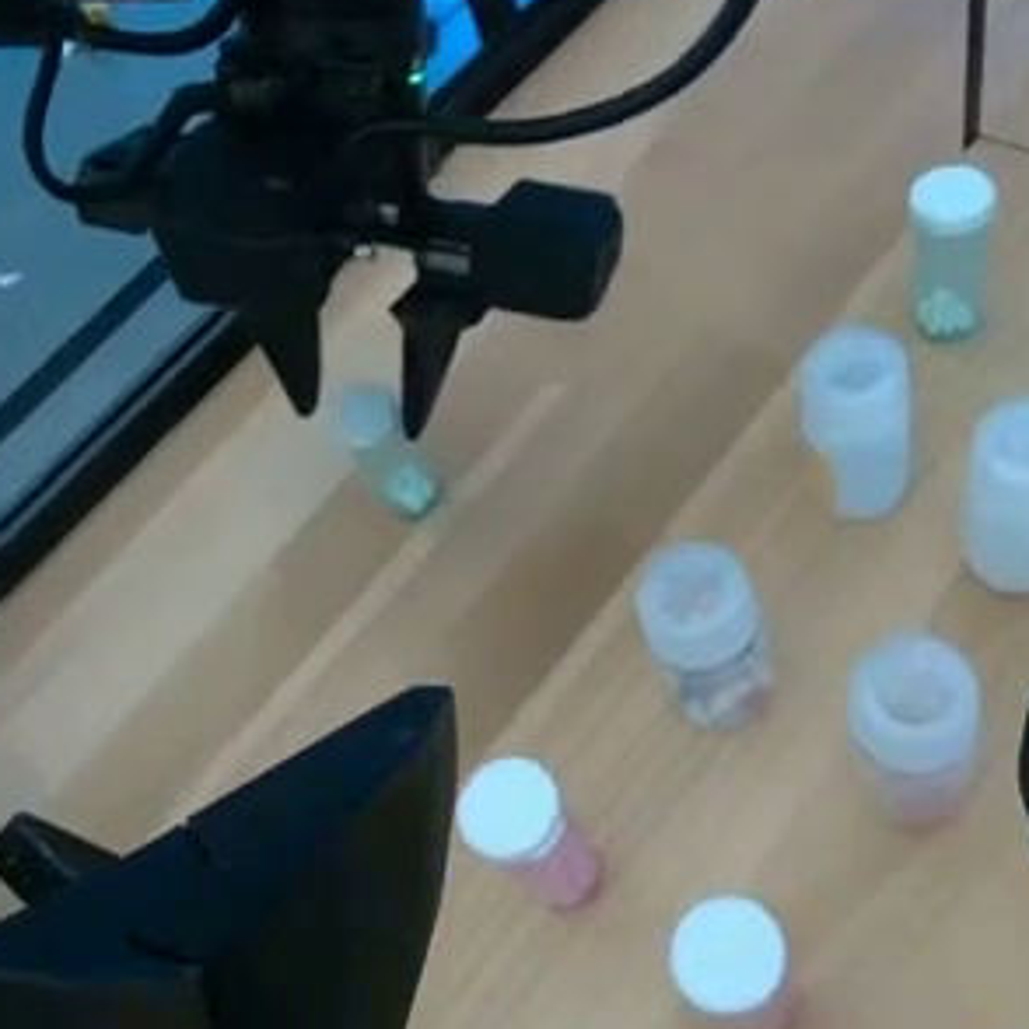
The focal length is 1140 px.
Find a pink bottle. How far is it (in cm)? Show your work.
Pixel: (519, 831)
Edge pixels: (502, 865), (562, 806)
Size in the image = √((562 - 502)² + (865 - 806)²) = 84 px
Physical size ≈ 2.1 cm
Depth = focal length × physical size / size in the image = 1140 × 2.1 / 84 = 28.5 cm
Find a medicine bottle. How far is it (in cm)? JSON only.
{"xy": [953, 194], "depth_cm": 36.8}
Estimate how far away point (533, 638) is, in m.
0.43
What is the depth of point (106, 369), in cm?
189.0
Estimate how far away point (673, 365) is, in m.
0.49
